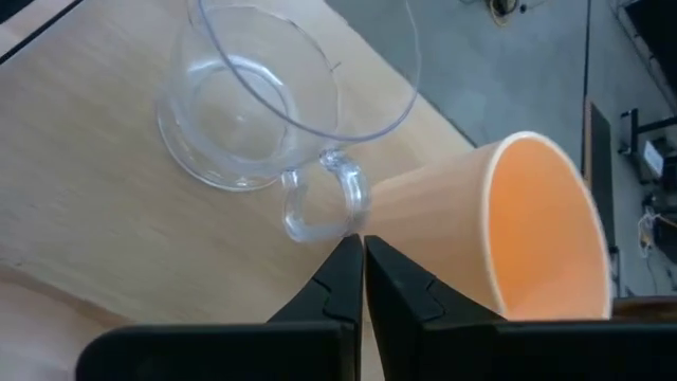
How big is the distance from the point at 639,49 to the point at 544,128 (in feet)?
8.17

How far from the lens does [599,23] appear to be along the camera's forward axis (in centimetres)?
350.8

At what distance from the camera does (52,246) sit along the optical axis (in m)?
0.12

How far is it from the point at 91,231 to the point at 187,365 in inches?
4.45

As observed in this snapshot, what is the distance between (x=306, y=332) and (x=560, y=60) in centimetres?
357.4

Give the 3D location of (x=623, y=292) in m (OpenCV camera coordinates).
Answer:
(2.147, 0.770, 2.559)

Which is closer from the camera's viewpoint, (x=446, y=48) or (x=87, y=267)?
(x=87, y=267)

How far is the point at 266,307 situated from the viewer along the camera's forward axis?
0.15 m

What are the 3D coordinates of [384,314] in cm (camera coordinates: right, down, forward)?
(1.1, 3.0, 8.3)

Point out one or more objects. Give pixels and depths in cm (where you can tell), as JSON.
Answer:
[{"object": "clear glass cup", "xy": [249, 101]}, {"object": "orange mug", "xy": [497, 233], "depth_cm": 15.9}]

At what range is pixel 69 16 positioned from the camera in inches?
5.20

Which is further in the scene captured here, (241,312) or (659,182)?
(659,182)

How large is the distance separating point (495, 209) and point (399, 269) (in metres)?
0.09

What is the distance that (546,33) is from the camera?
2.85m

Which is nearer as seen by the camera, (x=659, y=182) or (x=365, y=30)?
(x=365, y=30)

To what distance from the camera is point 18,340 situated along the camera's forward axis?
108 mm

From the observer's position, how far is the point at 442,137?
0.24 m

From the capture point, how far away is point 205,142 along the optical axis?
0.15 m
